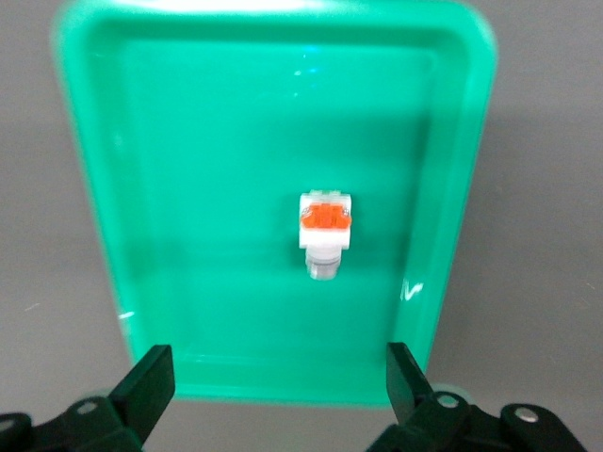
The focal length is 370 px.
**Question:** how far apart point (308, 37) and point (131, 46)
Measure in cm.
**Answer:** 11.8 cm.

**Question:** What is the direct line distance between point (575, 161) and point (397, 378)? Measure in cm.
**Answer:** 23.4 cm.

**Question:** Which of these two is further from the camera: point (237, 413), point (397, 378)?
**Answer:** Point (237, 413).

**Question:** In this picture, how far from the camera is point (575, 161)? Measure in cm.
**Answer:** 26.4 cm.

